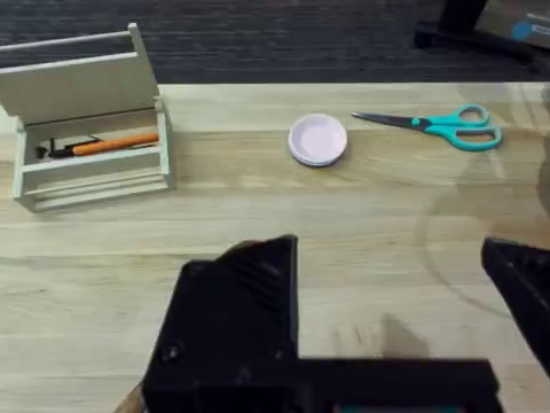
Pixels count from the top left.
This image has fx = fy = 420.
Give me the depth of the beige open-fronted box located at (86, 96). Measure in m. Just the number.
0.529

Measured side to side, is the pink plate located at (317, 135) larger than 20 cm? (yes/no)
No.

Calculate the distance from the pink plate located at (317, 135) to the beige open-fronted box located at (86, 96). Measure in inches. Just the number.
12.0

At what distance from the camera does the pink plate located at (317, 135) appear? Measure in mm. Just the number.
587

